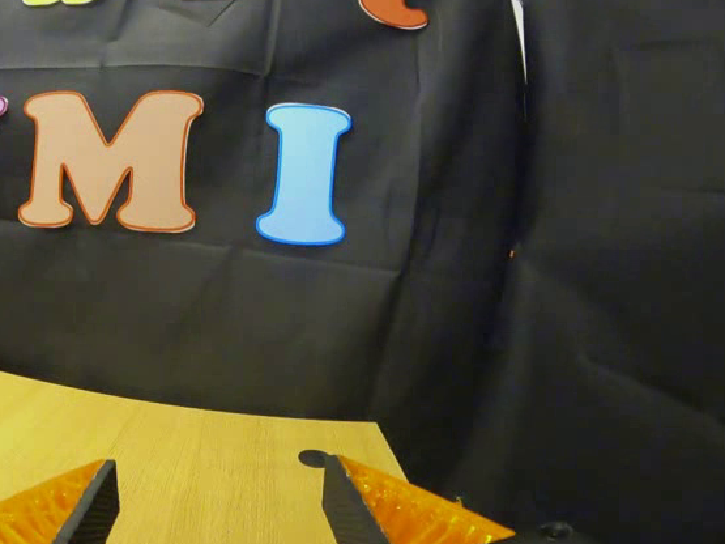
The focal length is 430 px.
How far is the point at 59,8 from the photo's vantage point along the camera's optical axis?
61.7cm

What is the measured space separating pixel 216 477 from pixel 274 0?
980 mm

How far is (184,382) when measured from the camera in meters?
0.73

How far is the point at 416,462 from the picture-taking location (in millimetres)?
905

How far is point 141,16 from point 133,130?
0.31 m

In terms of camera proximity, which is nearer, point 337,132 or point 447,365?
point 337,132

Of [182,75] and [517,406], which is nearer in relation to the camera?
[182,75]

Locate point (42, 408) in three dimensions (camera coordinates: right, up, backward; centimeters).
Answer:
(-47.8, -23.9, -49.4)

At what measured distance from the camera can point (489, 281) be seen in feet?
2.94

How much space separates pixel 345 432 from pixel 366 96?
70.1 centimetres

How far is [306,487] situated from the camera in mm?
512

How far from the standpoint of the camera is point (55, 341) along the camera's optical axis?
65.4 cm

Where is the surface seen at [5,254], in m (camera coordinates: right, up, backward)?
(-0.669, 0.059, -0.618)

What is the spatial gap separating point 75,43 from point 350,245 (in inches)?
29.06

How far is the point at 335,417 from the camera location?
32.22 inches

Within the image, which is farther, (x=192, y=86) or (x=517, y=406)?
(x=517, y=406)

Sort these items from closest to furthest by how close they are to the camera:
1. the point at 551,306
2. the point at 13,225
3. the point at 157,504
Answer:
the point at 157,504, the point at 13,225, the point at 551,306

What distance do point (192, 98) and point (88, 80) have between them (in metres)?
0.23

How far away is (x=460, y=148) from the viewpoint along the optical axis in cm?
85.3

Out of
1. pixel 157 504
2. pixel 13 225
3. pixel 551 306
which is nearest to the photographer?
pixel 157 504

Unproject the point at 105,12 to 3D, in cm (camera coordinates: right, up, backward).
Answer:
(-46.5, 66.0, -64.5)

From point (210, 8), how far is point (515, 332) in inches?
38.76

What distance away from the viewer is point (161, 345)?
710 mm
